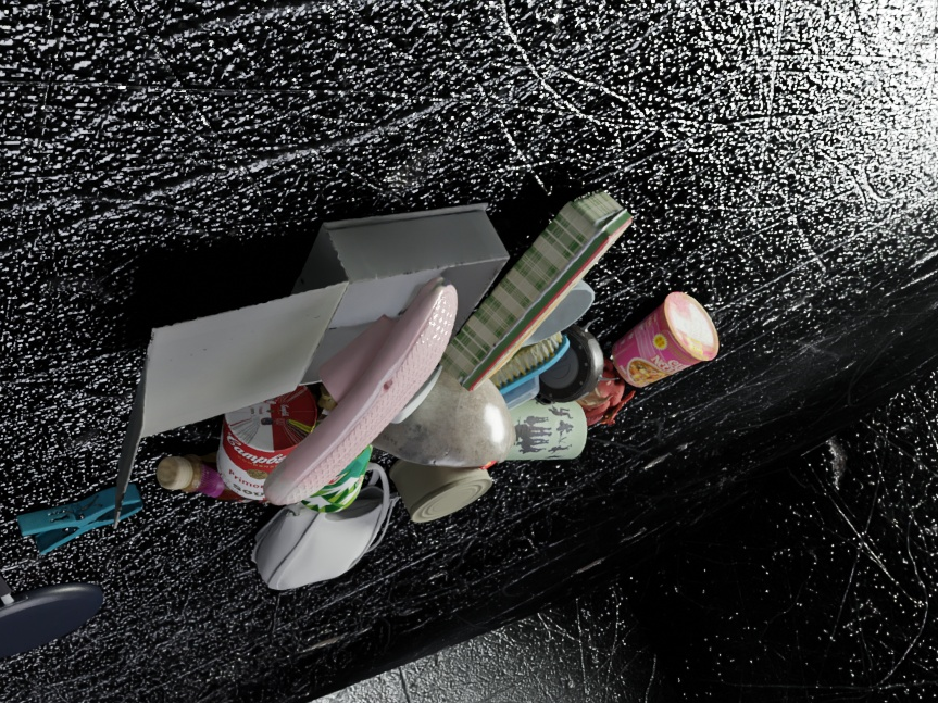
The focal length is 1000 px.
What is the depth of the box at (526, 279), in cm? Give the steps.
Endpoints: (612, 198), (454, 378)
Actual span ≈ 22.2 cm
Apparent span = √((612 - 454)² + (378 - 198)²) = 240 px
Depth = focal length × actual span / apparent span = 1000 × 22.2 / 240 = 92.5 cm
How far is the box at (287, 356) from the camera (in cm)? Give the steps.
Endpoints: (119, 456), (508, 251)
Actual span ≈ 35.5 cm
Apparent span = √((508 - 119)² + (456 - 251)²) = 440 px
Depth = focal length × actual span / apparent span = 1000 × 35.5 / 440 = 80.7 cm
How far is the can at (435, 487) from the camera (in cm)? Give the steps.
Endpoints: (389, 475), (492, 485)
Actual span ≈ 14.4 cm
Apparent span = √((492 - 389)² + (485 - 475)²) = 103 px
Depth = focal length × actual span / apparent span = 1000 × 14.4 / 103 = 139.8 cm
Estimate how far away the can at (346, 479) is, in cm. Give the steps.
Endpoints: (304, 506), (372, 447)
Actual span ≈ 10.1 cm
Apparent span = √((372 - 304)² + (506 - 447)²) = 90 px
Depth = focal length × actual span / apparent span = 1000 × 10.1 / 90 = 112.2 cm
